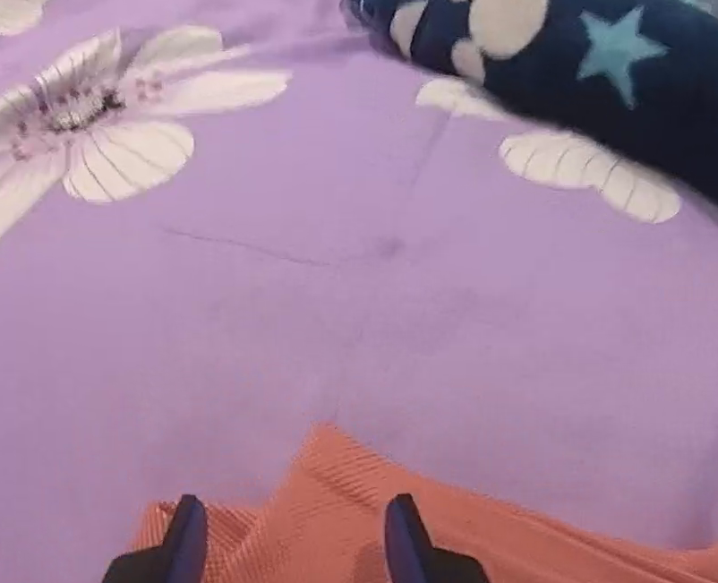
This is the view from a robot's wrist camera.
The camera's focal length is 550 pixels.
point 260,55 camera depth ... 339 mm
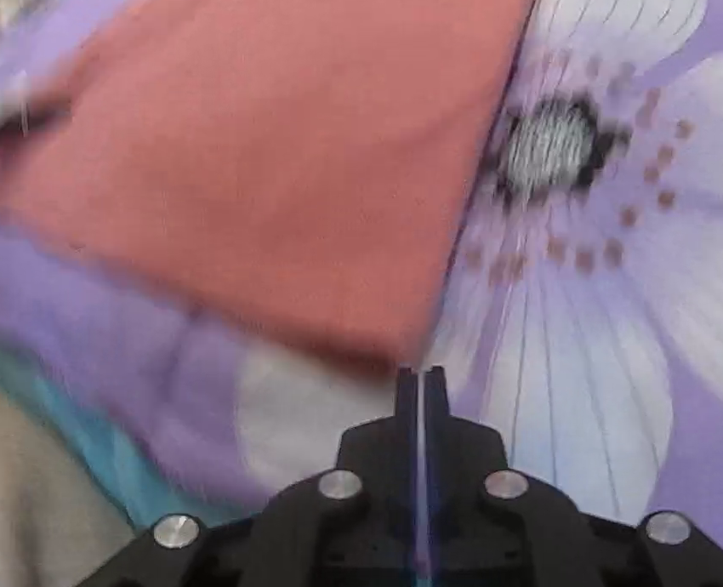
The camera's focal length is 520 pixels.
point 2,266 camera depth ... 281 mm
